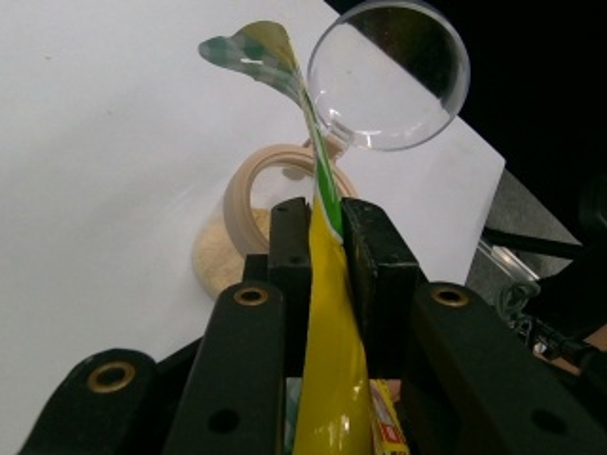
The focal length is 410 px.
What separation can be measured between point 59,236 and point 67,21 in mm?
177

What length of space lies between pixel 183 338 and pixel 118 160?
5.18 inches

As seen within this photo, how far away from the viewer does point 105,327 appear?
0.24 m

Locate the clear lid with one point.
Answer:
[387,76]

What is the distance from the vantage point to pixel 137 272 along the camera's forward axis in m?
0.26

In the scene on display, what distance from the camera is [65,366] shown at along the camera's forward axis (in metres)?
0.22

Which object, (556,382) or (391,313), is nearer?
(556,382)

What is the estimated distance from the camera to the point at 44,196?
0.820 ft

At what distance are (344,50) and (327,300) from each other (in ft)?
0.52

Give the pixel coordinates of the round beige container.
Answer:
(260, 203)

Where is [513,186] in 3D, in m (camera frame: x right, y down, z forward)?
(0.771, -0.151, 1.553)

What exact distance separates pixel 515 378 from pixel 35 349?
244 mm

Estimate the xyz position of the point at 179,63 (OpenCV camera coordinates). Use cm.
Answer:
(-10.4, -13.7, 33.6)

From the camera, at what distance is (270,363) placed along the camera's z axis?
0.06 meters

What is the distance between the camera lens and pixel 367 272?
83mm

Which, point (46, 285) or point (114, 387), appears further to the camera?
point (46, 285)

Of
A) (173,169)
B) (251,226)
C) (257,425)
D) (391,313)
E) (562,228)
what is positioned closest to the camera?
(257,425)

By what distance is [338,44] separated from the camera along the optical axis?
203 millimetres

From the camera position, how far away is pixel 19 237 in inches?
9.24
